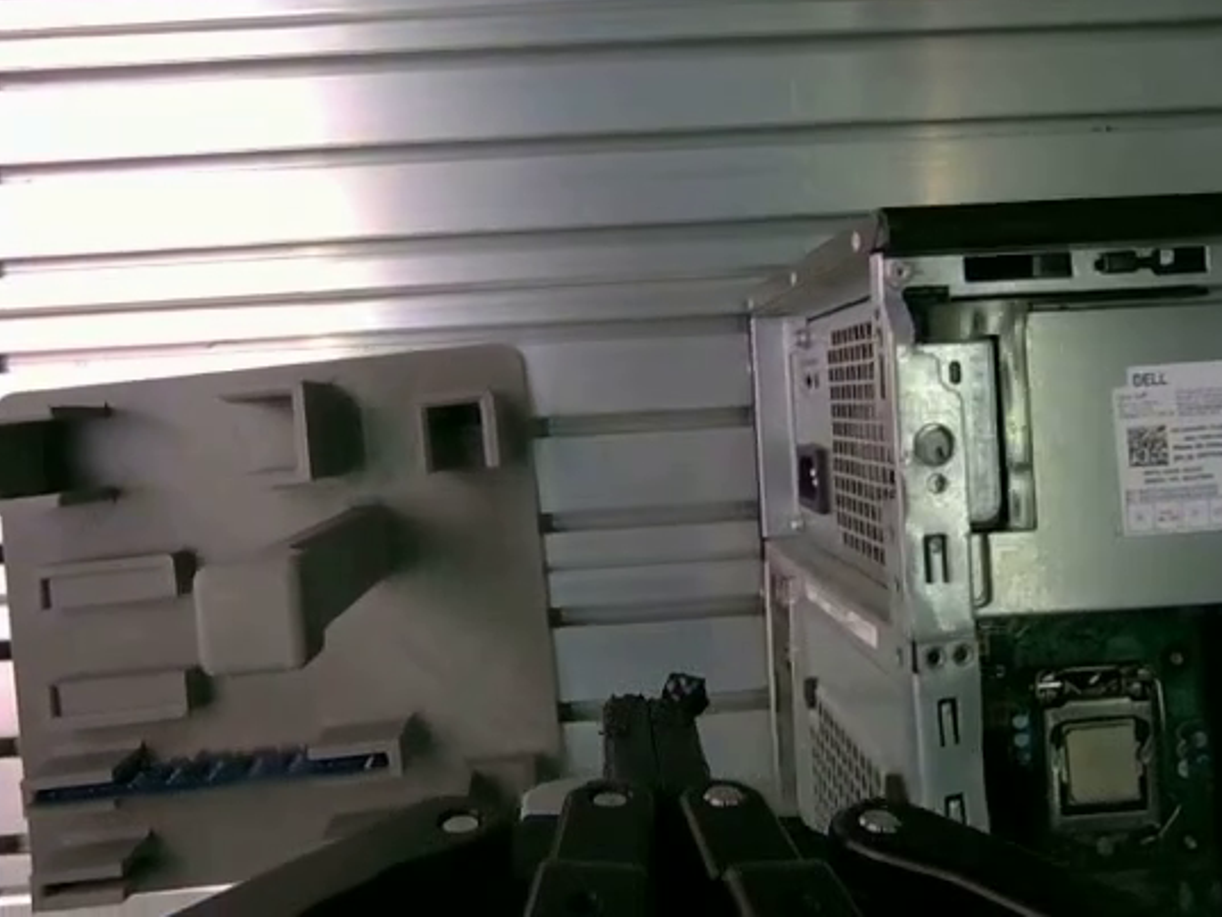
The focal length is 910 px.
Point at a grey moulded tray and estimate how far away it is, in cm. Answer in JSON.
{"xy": [274, 569], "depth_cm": 23.0}
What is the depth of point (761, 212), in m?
0.38
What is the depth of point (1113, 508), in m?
0.23
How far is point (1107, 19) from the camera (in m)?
0.38
